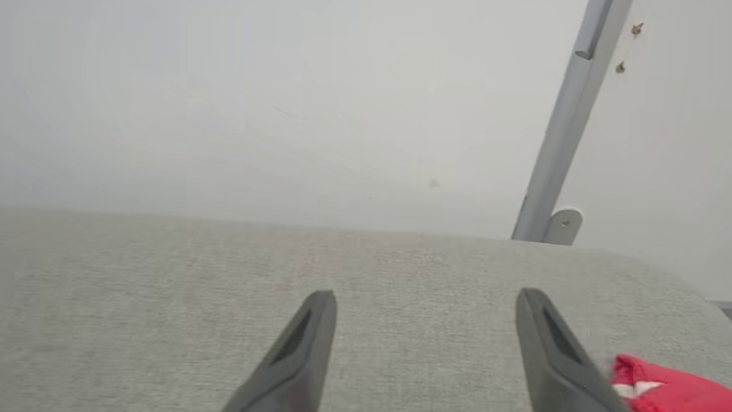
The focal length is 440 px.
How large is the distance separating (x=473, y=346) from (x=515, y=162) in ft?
0.957

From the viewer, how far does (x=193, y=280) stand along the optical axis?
12.18 inches

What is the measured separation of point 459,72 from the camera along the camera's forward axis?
1.453 feet

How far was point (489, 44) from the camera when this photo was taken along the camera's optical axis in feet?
1.403

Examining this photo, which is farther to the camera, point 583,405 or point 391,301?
point 391,301

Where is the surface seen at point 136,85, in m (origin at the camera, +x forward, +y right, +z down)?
(0.444, -0.213, -0.113)

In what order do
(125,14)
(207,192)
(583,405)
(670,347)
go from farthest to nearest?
1. (207,192)
2. (125,14)
3. (670,347)
4. (583,405)

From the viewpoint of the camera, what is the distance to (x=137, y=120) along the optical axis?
0.465 metres

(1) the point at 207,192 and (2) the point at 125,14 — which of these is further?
(1) the point at 207,192

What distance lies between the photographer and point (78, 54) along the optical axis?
42.6 cm

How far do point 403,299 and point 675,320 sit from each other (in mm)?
213

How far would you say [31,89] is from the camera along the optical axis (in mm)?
443

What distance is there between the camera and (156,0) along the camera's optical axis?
0.399 m

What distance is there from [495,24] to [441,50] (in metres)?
0.056

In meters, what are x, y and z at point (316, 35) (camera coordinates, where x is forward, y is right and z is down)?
(0.420, -0.043, -0.156)

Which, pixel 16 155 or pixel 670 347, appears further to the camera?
pixel 16 155

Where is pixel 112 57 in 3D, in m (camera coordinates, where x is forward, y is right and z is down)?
(0.429, -0.226, -0.134)

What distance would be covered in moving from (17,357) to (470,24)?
0.414m

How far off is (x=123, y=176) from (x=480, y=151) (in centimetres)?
38.6

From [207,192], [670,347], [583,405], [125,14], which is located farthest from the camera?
[207,192]

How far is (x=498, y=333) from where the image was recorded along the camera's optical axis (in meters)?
0.287

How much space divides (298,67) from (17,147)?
295 mm

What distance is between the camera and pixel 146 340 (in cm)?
26.5
